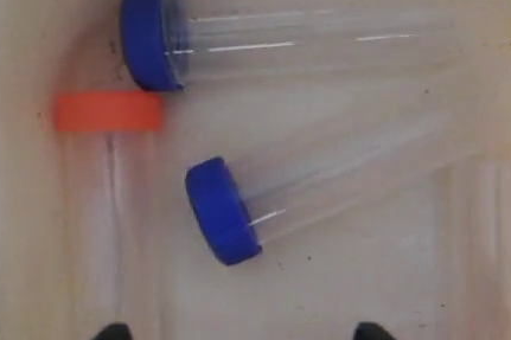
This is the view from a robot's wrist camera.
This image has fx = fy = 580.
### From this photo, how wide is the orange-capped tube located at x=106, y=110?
0.014 metres

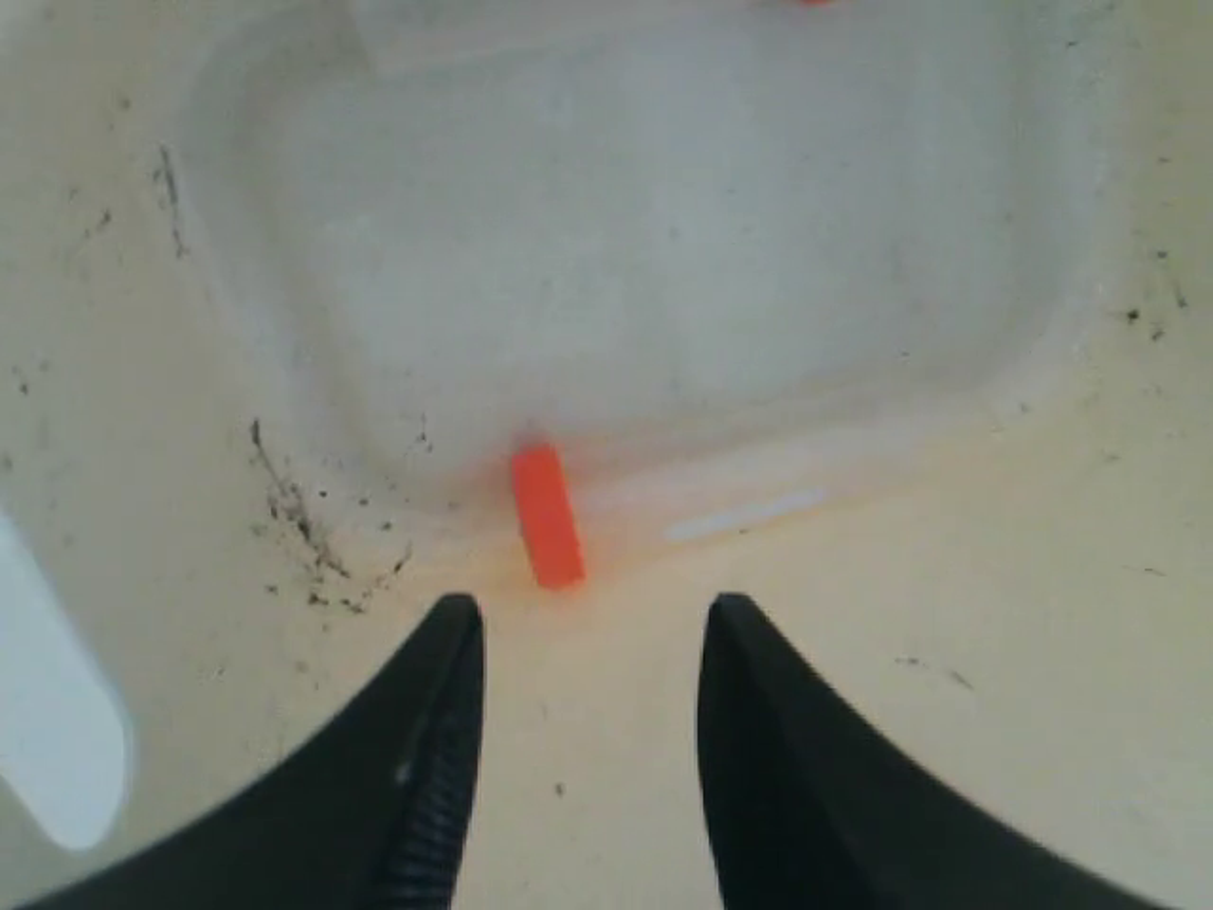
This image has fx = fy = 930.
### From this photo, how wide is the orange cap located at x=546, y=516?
0.013 metres

